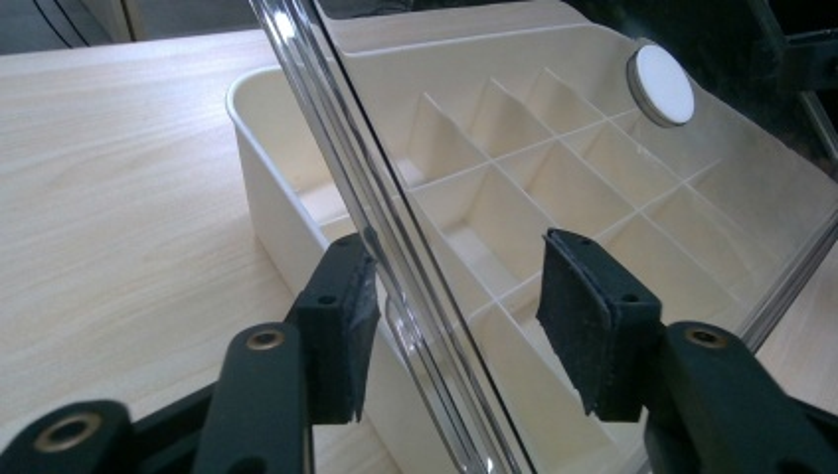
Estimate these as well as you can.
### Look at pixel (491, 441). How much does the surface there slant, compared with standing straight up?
Around 49°.

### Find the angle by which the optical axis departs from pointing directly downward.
Around 41°.

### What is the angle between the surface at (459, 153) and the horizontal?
Around 87°.

